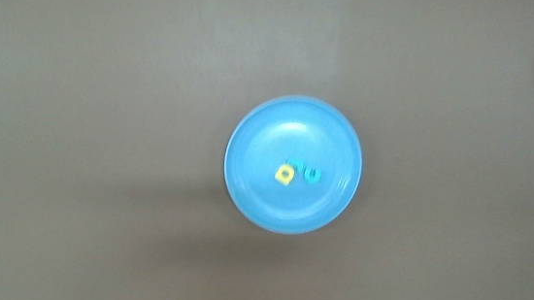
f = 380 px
the blue plate located at [293, 154] est. width: 7.8 inches.
sensor-to-blue plate located at [293, 154] distance: 22.0 inches.
